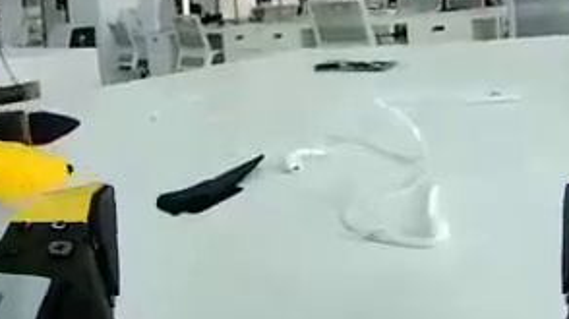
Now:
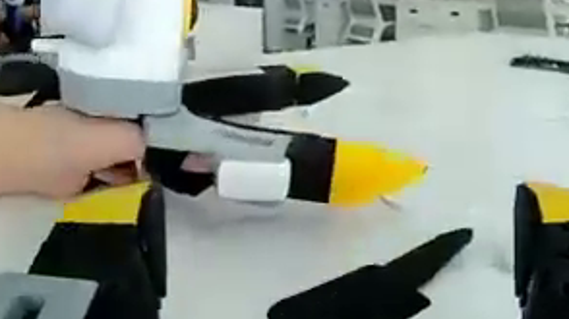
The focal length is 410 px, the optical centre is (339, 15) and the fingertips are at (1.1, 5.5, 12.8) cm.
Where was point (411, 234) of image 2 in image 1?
[231, 165]
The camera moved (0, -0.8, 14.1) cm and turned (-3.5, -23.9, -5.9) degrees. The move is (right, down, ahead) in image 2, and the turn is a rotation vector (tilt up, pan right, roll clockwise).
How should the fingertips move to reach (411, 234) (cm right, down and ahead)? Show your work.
In image 1: (231, 165)
Lens distortion: too large to triangulate
Depth by eye ~ 17.4 cm
Right of the camera ~ 3.5 cm
Down from the camera ~ 10.5 cm
From the fingertips = (right, down, depth) - fingertips = (3.5, 10.5, 17.4) - (1.1, 5.5, 12.8) = (2.4, 5.0, 4.6) cm
Between the fingers? no
